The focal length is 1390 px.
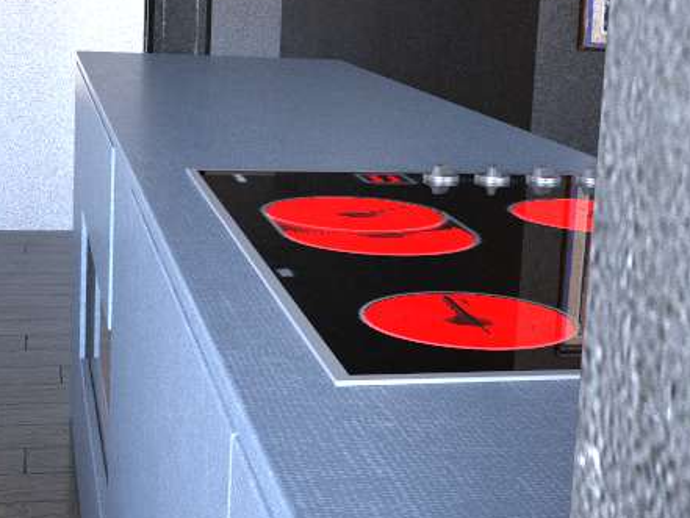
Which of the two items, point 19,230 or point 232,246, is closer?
point 232,246

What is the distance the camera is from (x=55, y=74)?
5185mm

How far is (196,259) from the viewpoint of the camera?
109 centimetres

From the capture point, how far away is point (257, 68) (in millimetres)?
2897

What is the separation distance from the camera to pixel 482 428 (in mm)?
727

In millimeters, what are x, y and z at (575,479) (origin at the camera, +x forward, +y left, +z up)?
(262, -43, -41)

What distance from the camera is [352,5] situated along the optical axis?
874 cm

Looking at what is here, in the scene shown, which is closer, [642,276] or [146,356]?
[642,276]

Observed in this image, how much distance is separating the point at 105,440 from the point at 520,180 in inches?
38.3

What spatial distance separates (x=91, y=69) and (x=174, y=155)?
1.11 metres

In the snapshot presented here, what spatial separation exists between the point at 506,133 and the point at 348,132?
0.79ft

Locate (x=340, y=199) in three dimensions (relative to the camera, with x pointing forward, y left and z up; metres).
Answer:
(1.36, 0.00, 0.06)

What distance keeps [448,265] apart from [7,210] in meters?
4.38

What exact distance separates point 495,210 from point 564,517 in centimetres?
75

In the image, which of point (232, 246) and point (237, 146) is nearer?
point (232, 246)

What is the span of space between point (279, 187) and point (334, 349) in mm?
591

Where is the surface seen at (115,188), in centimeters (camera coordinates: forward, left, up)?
(181, 30, 9)

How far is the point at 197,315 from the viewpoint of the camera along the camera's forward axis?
3.04 ft

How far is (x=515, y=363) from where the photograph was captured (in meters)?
0.83

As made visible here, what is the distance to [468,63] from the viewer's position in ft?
21.1

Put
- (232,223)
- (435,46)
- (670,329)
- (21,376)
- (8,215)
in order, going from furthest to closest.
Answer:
1. (435,46)
2. (8,215)
3. (21,376)
4. (232,223)
5. (670,329)

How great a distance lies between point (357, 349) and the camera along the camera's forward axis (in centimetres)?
85

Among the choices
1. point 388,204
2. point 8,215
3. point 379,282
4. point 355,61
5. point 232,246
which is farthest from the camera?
point 355,61
